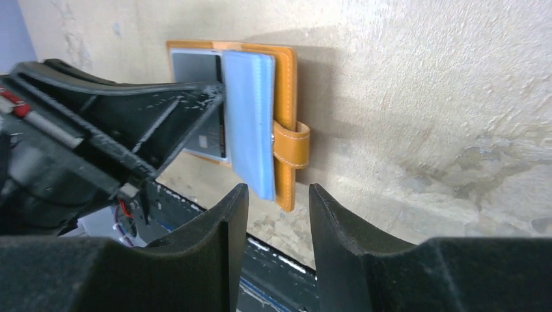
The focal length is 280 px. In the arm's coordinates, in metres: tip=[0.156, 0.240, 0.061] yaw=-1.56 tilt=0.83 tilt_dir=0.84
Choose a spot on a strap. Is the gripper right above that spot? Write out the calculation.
Strap: at (291, 140)
Going straight down, the gripper lands at: (328, 160)
Error right in the picture ≈ -0.007 m
Error up in the picture ≈ 0.021 m
Picture right, in the arm's axes = (cos(yaw), sin(yaw)) = (cos(-1.56), sin(-1.56)) = (0.011, -1.000)
Picture up, in the arm's axes = (-sin(yaw), cos(yaw)) = (1.000, 0.011)
Move = error right · picture right + error up · picture up = -0.007 · (0.011, -1.000) + 0.021 · (1.000, 0.011) = (0.021, 0.007) m
New position = tip + move = (0.156, 0.240) + (0.021, 0.007) = (0.177, 0.247) m
Distance to move = √(0.021² + 0.007²) = 0.022 m
Lined up (within 0.02 m)? 0.022 ≥ 0.02, so no
